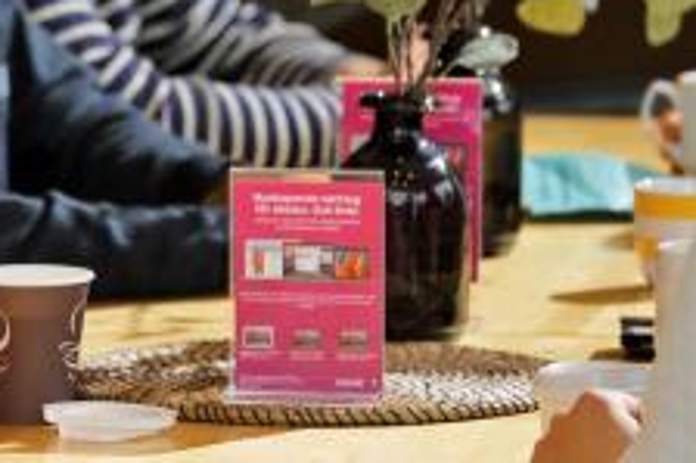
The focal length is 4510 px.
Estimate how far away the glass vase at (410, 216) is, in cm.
373.0
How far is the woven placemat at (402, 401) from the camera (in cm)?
345.8
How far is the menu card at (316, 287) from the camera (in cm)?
338.8
